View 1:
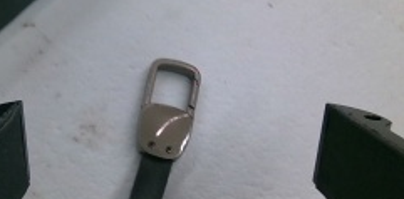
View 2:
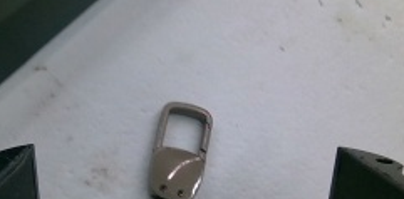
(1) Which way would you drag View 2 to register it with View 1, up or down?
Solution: up
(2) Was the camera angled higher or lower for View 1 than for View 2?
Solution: lower
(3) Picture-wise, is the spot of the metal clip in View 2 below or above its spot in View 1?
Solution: below
